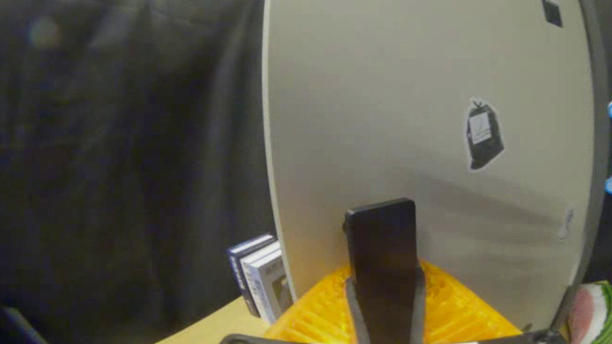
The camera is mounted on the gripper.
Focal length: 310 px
| d_depth(the watermelon-slice toy at x=598, y=317, the shoe cabinet door at x=423, y=69) (cm) | 11.7 |
| sensor-to-flat black handle at x=382, y=238 distance (cm) | 12.5 |
| pixel x=384, y=47 → pixel x=415, y=29 length (cm) | 2.2 |
| pixel x=589, y=288 camera range (cm) | 32.7 |
| distance from the flat black handle at x=382, y=238 to the shoe cabinet door at x=423, y=69 (cm) | 9.5 |
